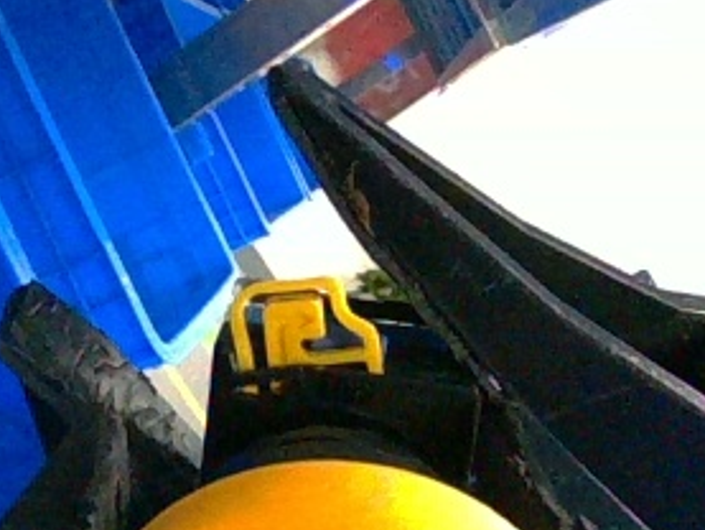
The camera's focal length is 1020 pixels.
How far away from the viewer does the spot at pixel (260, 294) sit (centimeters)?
The camera is 10.3 cm from the spot at pixel (260, 294).

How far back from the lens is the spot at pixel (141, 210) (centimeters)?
It's roughly 87.6 cm from the lens.

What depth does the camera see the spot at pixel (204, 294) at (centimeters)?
I'd say 85.4 cm.

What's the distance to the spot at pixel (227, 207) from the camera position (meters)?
The spot at pixel (227, 207) sits about 1.133 m away.

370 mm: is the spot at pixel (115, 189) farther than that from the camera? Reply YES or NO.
YES

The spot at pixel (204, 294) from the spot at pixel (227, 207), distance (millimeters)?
Around 293 mm.

